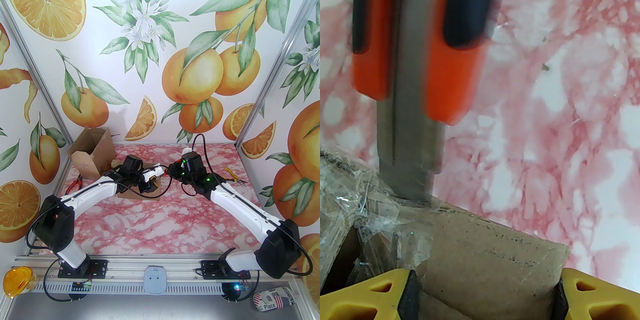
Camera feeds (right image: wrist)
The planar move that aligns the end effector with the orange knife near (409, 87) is 1 cm to the left and 5 cm up.
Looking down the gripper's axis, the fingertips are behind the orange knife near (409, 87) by 1 cm.
